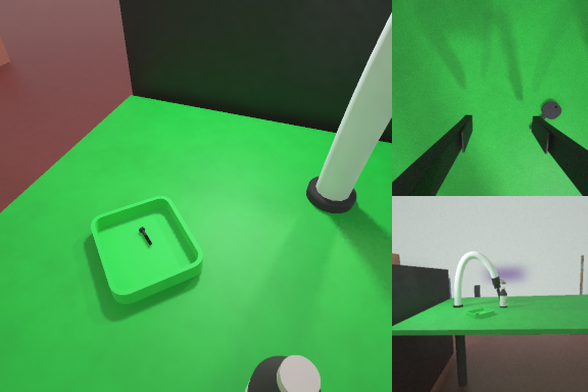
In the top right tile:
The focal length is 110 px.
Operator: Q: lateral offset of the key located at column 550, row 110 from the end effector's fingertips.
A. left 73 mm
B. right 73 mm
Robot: B
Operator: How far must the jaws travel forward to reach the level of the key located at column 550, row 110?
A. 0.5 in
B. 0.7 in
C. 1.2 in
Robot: C
